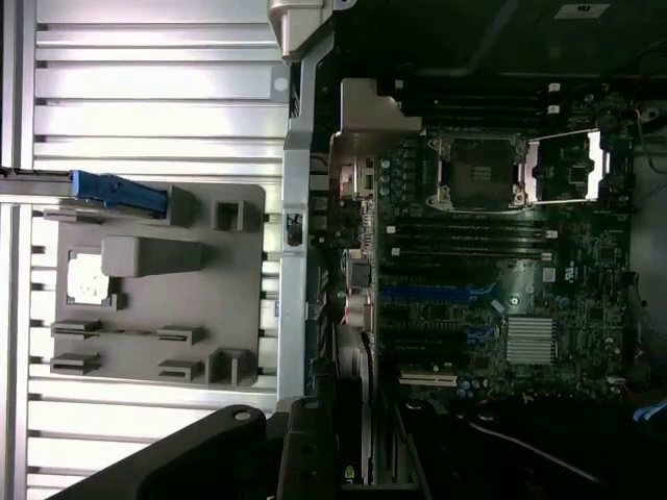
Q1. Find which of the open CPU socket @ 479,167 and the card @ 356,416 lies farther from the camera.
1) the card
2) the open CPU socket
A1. 2) the open CPU socket

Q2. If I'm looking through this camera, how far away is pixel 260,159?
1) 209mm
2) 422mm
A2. 2) 422mm

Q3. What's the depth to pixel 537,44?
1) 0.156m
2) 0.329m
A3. 2) 0.329m

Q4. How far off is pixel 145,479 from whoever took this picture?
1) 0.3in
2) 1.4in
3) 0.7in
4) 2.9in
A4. 4) 2.9in

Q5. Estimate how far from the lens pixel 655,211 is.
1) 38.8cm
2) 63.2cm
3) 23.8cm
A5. 1) 38.8cm

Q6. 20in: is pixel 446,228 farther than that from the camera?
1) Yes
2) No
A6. 2) No

